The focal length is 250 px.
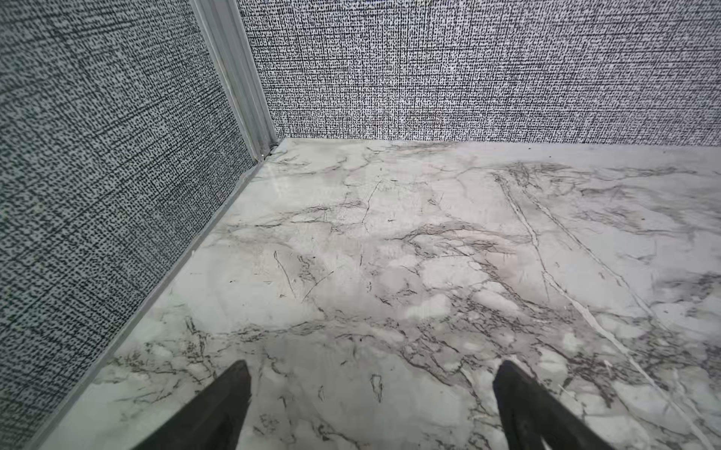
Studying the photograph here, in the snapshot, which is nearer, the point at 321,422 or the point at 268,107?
the point at 321,422

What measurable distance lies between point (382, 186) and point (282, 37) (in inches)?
10.75

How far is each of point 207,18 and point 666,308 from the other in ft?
1.933

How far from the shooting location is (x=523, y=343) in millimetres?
187

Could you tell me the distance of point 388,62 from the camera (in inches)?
15.23

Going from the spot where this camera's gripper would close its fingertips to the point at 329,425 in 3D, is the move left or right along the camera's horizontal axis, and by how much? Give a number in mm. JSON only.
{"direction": "left", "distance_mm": 26}

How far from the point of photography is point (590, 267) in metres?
0.230

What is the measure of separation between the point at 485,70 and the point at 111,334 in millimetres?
558

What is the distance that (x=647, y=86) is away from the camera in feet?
1.172

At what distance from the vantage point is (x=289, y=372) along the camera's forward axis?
0.182 meters

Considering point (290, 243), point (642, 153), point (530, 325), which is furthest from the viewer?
point (642, 153)

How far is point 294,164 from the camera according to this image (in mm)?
378

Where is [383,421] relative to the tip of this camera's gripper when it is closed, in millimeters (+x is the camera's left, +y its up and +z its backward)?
(-9, -62, -65)

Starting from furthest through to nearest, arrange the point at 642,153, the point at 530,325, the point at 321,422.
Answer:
the point at 642,153 > the point at 530,325 > the point at 321,422

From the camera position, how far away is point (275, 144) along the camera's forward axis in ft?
1.545

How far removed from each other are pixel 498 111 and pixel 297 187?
0.334 metres

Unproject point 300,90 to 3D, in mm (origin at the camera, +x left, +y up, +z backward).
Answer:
(120, 224, -428)

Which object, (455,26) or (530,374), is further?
(455,26)

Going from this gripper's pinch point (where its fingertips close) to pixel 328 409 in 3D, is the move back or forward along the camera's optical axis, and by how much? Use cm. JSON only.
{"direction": "forward", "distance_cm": 7.1}

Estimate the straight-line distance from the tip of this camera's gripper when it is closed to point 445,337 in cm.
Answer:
11.8

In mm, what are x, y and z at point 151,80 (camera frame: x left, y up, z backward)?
(252, 162, -289)

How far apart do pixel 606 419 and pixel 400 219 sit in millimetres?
209

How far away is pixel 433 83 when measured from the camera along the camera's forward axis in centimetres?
39.5

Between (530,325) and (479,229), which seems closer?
(530,325)

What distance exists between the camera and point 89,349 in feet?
0.796

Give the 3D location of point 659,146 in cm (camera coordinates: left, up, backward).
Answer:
(-41.2, 11.4, -36.0)

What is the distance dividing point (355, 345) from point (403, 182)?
207 millimetres
